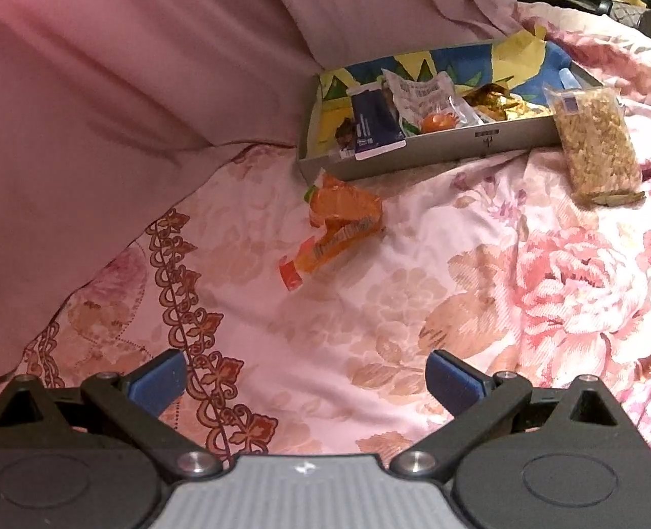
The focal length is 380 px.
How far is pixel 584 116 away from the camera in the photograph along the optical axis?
0.839ft

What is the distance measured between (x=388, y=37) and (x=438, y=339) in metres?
0.49

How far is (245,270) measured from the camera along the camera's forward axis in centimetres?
31.1

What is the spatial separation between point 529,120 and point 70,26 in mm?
480

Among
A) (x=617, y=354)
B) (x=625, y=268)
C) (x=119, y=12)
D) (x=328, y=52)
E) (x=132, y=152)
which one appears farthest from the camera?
(x=328, y=52)

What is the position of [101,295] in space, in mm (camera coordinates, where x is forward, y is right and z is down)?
(324, -220, 31)

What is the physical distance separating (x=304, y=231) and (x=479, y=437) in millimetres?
272

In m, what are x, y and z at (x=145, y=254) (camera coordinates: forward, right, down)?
(0.352, -0.183, -0.010)

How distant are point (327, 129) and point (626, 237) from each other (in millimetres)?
354

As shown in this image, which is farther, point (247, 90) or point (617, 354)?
point (247, 90)

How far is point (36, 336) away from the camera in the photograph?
0.30 metres

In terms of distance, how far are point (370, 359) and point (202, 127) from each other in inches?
14.69

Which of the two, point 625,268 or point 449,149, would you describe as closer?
point 625,268

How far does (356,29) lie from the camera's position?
0.50 metres

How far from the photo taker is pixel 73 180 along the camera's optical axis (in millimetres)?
398

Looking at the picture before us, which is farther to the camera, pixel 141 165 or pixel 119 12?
pixel 141 165

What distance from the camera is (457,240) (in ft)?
0.92

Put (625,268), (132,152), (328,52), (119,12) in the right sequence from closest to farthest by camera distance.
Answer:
(625,268) < (119,12) < (132,152) < (328,52)

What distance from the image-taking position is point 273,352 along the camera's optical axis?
0.834ft

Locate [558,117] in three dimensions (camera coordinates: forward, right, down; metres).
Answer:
(0.265, 0.205, -0.128)

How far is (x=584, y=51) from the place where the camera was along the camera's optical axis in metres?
0.37

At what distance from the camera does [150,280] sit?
33.1 cm

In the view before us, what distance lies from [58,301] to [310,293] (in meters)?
0.28
